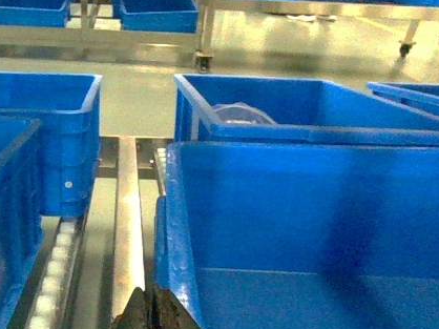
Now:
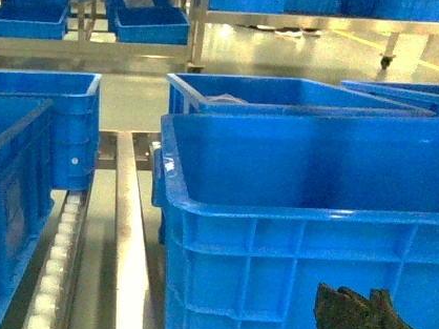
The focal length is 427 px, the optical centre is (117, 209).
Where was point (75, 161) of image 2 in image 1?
[68, 185]
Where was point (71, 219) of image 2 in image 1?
[64, 254]
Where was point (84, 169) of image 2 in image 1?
[79, 193]
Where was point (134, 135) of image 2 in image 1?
[138, 140]
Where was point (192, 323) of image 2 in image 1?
out of view
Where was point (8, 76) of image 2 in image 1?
[1, 77]
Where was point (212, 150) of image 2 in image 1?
[226, 184]
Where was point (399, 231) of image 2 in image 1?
out of view
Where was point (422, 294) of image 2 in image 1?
out of view
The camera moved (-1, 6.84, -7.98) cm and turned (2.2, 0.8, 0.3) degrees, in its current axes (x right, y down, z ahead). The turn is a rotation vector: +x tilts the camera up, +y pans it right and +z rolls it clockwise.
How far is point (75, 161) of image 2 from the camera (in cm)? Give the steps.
In image 1: (68, 185)
Lens distortion: small
With the camera's turn undone = (68, 185) rotated by (-2.2, -0.8, -0.3) degrees = (62, 202)
Disparity in y = 202 - 161 = 41 px
Pixels from centre = 202 - 209 = -7 px
Depth = (focal length · move down - pixels from centre · move ahead) / disparity = (427 · 6.84 - (-7) · (-7.98)) / 41 = (2920.68 - 55.86) / 41 = 2864.82 / 41 = 69.9 cm
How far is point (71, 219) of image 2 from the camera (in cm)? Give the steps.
In image 1: (64, 254)
Lens distortion: small
With the camera's turn undone = (64, 254) rotated by (-2.2, -0.8, -0.3) degrees = (58, 271)
Disparity in y = 271 - 219 = 52 px
Pixels from centre = 271 - 209 = 62 px
Depth = (focal length · move down - pixels from centre · move ahead) / disparity = (427 · 6.84 - 62 · (-7.98)) / 52 = (2920.68 - (-494.76)) / 52 = 3415.44 / 52 = 65.7 cm
